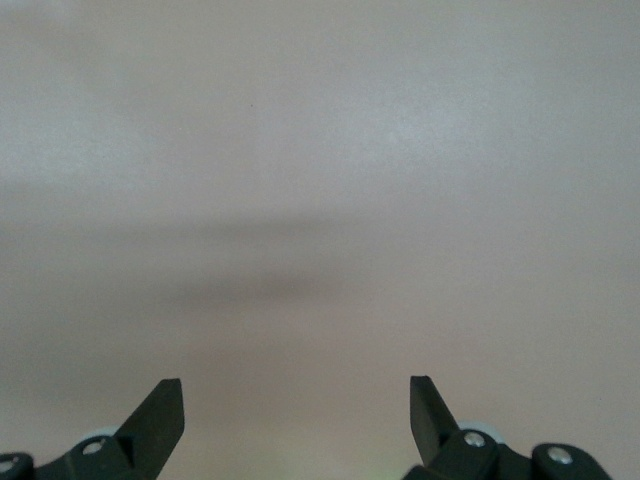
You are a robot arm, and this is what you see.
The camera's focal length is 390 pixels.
**I'd like to know the distance between the surface at 590,373 and the surface at 462,315. Answer in a sentence.**
The distance is about 231 mm.

**Distance of the surface at 462,315 from the lens? Tell me briefly.**
About 612 mm from the camera.

**For this image, determine the depth of the surface at 434,88. Tell me briefly.**
547 mm.

**Say how far the surface at 529,299 is from the surface at 537,236. Answer in a sentence.**
It's about 100 mm.

